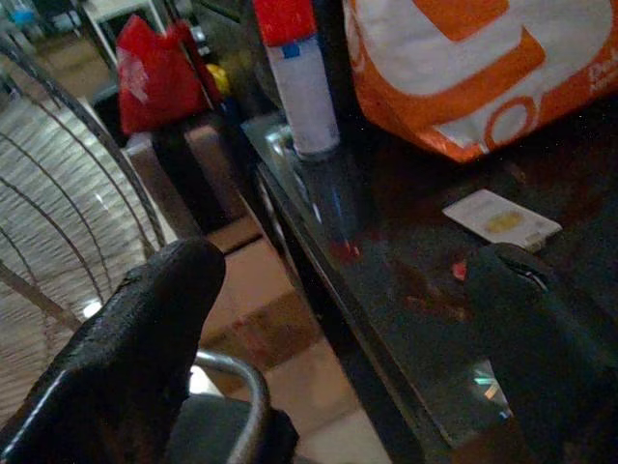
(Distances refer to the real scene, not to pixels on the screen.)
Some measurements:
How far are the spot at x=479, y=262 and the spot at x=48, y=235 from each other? 31.3 cm
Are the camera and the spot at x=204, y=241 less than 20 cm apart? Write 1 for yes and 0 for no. 1
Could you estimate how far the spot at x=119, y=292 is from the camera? 7.2 cm
